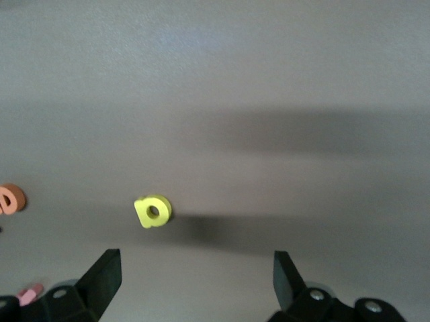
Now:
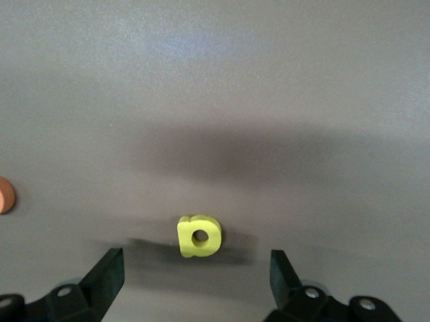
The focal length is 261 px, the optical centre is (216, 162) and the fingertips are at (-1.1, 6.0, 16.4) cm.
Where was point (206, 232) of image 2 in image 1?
[156, 207]
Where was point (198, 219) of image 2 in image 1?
[149, 197]
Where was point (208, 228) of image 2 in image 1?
[157, 204]
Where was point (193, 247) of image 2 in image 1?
[150, 219]
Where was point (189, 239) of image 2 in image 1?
[144, 213]
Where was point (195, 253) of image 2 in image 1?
[152, 224]
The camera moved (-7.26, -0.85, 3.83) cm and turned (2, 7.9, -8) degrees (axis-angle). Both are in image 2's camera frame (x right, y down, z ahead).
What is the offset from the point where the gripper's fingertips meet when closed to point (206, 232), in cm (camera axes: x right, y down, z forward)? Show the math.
Match in image 1: (156, 207)
Lens distortion: small
Without the rotation = (156, 207) rotated by (-2, -7.9, 8) degrees = (109, 207)
Disparity in x = 109 - 206 = -97 px
Pixels from centre = 109 - 216 = -107 px
Depth = (focal length × move right - pixels from centre × move ahead) / disparity = (261 × (-7.26) - (-107) × 3.83) / (-97) = (-1894.86 - (-409.81)) / (-97) = -1485.05 / (-97) = 15.3 cm
Right of the camera = (x - centre x) × depth / focal length = (206 - 216) × 15.3 / 261 = -0.6 cm
Down from the camera = (y - centre y) × depth / focal length = (232 - 162) × 15.3 / 261 = 4.1 cm
From the fingertips = (right, down, depth) - fingertips = (-0.6, 4.1, 15.3) - (-1.1, 6.0, 16.4) = (0.5, -1.9, -1.1) cm
Between the fingers? no
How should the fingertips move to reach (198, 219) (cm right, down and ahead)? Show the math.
Match in image 1: (149, 197)
Lens distortion: small
Without the rotation = (149, 197) rotated by (-2, -7.9, 8) degrees = (103, 195)
Disparity in x = 103 - 198 = -95 px
Pixels from centre = 103 - 216 = -113 px
Depth = (focal length × move right - pixels from centre × move ahead) / disparity = (261 × (-7.26) - (-113) × 3.83) / (-95) = (-1894.86 - (-432.79)) / (-95) = -1462.07 / (-95) = 15.4 cm
Right of the camera = (x - centre x) × depth / focal length = (198 - 216) × 15.4 / 261 = -1.1 cm
Down from the camera = (y - centre y) × depth / focal length = (219 - 162) × 15.4 / 261 = 3.4 cm
From the fingertips = (right, down, depth) - fingertips = (-1.1, 3.4, 15.4) - (-1.1, 6.0, 16.4) = (0.0, -2.6, -1.0) cm
Between the fingers? no
